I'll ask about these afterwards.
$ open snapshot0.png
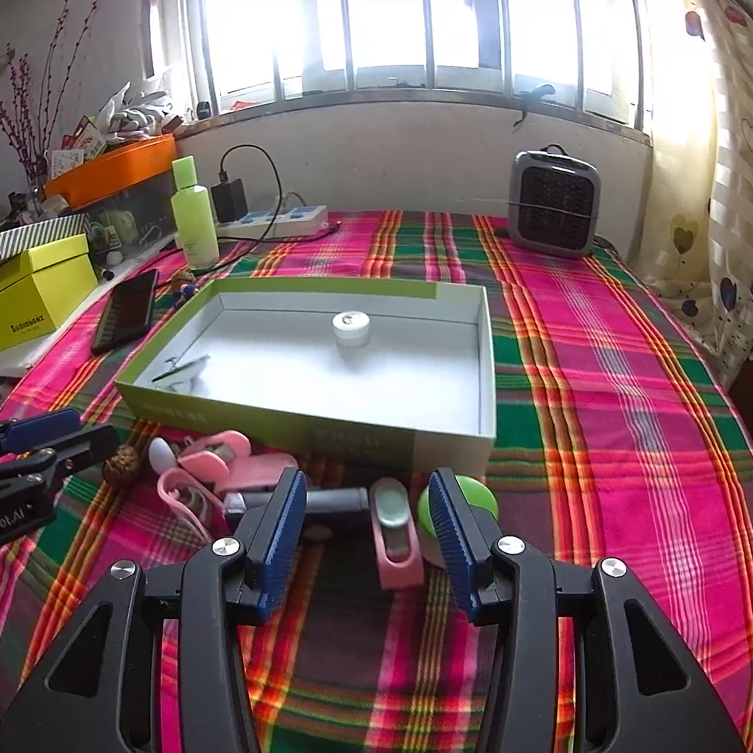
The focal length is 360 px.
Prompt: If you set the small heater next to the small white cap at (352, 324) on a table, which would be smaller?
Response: The small white cap

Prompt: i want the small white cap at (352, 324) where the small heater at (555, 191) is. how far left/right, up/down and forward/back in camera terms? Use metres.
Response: 0.237 metres to the right, 0.190 metres up, 0.082 metres forward

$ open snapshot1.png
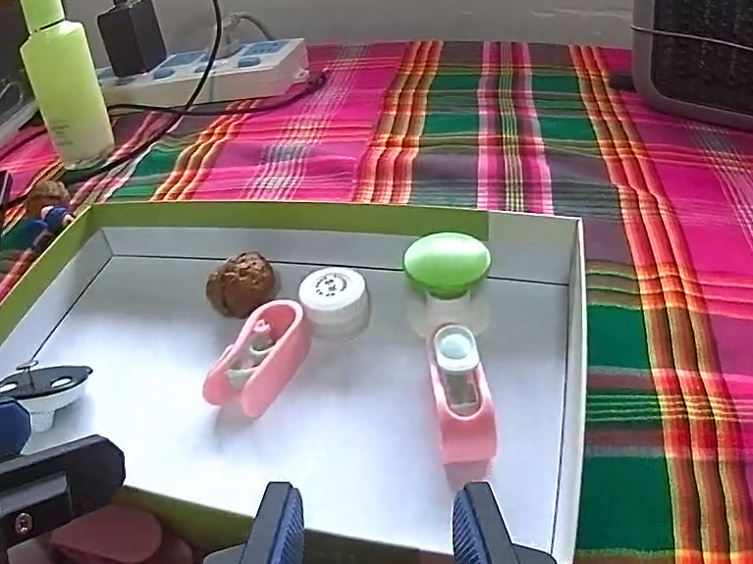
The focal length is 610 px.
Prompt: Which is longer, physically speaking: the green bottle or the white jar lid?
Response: The green bottle

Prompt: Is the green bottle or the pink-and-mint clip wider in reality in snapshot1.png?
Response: The green bottle

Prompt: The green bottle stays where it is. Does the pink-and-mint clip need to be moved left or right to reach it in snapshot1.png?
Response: Left

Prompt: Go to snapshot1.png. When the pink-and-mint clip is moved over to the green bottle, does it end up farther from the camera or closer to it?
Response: Farther

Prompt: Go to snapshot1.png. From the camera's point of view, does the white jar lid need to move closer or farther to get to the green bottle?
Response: Farther

